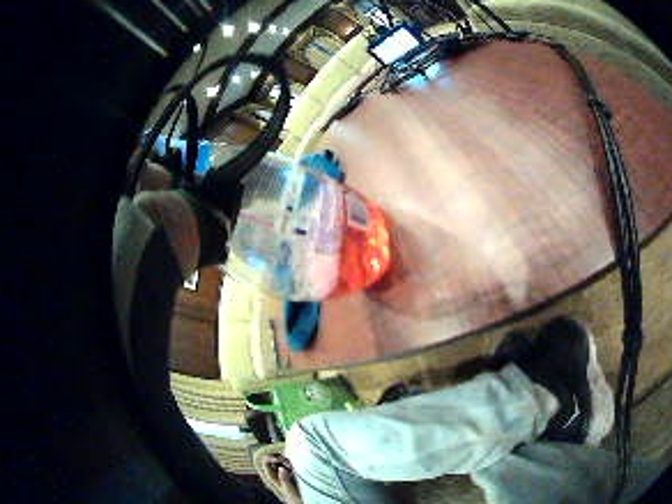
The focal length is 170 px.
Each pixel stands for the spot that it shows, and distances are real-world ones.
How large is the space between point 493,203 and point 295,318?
10.92 inches

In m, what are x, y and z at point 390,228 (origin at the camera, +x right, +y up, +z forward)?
(0.045, 0.020, 0.144)

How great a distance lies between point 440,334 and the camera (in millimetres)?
84

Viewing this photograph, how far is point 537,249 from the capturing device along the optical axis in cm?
4.6

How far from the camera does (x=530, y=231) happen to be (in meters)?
0.051

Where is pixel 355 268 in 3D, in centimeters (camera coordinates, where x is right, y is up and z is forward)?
(1.3, -1.1, 11.9)

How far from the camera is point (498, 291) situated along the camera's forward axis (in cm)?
6.2

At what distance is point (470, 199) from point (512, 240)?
4.0 centimetres

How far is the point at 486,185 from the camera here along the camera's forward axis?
0.077 metres

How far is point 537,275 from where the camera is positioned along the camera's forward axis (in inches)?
1.75

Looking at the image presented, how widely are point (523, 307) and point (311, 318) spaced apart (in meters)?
0.229

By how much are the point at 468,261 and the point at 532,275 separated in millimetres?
38

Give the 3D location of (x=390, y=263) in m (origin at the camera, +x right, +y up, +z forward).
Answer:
(0.042, -0.009, 0.134)

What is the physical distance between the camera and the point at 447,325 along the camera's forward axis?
82mm

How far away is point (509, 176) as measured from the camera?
0.064 meters

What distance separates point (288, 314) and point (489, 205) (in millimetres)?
279

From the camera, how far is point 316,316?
0.732 feet
